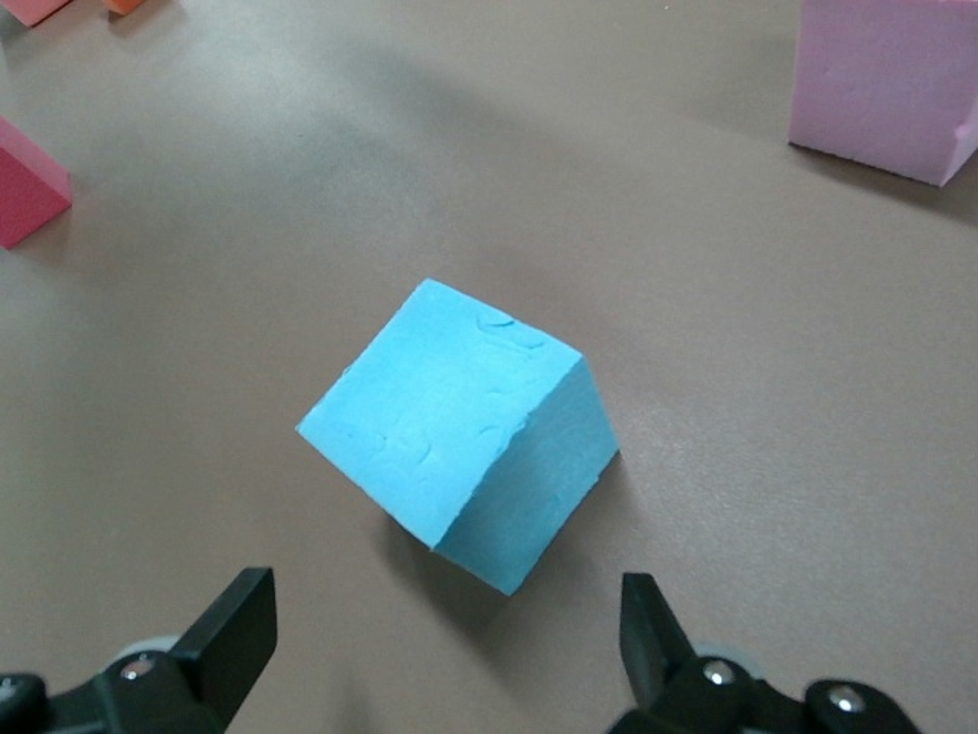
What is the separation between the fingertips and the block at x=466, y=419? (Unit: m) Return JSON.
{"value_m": 0.049}
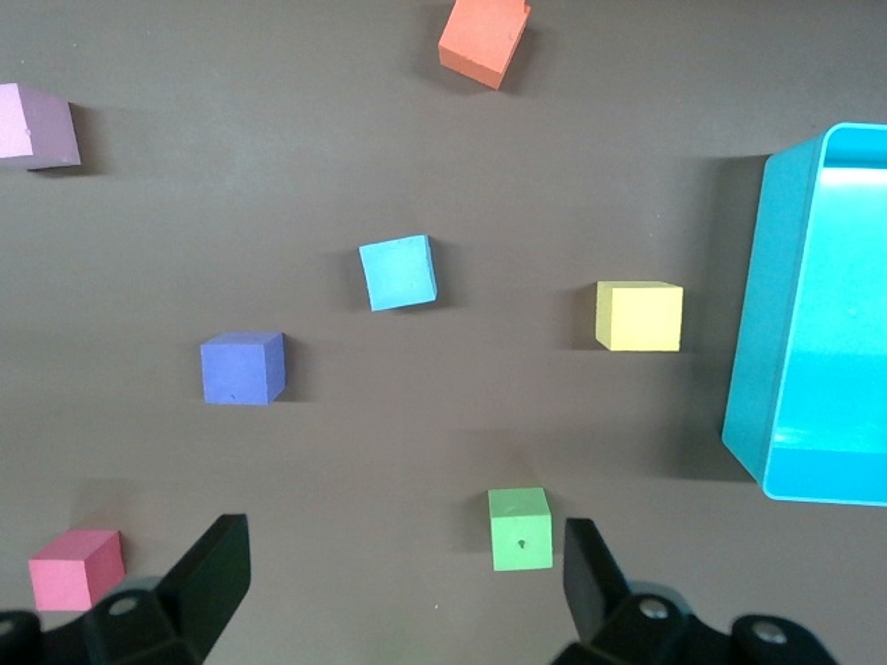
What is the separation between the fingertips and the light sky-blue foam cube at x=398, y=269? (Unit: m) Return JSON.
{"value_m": 0.351}
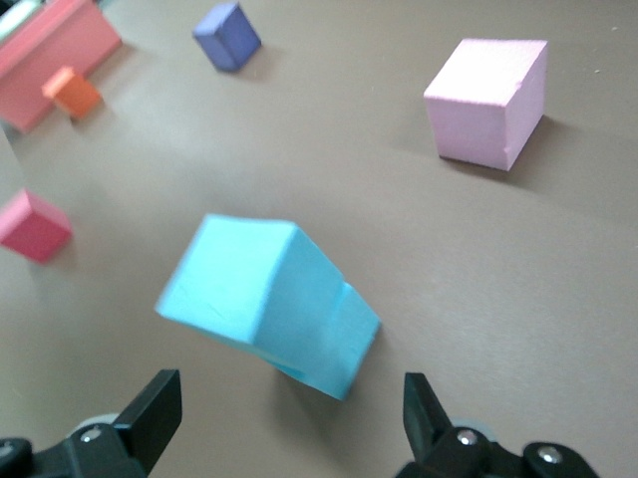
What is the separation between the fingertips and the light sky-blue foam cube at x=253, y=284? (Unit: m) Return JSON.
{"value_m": 0.045}
